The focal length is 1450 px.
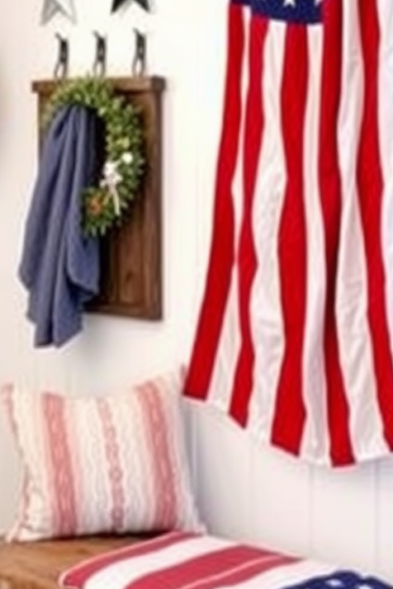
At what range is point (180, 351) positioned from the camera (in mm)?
3839

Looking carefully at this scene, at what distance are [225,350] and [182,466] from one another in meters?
0.31

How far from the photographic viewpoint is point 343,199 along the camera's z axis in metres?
3.35

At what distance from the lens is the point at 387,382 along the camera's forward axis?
3.27m

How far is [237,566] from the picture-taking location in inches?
131

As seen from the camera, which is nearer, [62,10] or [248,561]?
[248,561]

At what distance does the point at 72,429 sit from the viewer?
12.1ft

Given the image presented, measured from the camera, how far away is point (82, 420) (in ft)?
12.1

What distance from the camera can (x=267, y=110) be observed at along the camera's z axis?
3501 mm

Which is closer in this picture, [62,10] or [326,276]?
[326,276]

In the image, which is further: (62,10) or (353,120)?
(62,10)

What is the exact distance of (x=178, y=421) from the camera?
12.2 ft

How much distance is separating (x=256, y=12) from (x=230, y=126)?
0.29m

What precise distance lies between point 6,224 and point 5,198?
8 centimetres

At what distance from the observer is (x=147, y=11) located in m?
3.82

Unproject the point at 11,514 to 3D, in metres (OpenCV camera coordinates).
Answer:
(-0.55, 0.65, 4.34)

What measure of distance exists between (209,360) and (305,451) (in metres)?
0.38

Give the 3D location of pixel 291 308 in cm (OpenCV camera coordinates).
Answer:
(23, 3, 347)

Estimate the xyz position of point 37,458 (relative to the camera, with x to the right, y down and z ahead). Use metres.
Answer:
(-0.40, 0.41, 3.65)

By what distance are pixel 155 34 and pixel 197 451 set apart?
1.10 meters

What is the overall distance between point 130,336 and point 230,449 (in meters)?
0.45
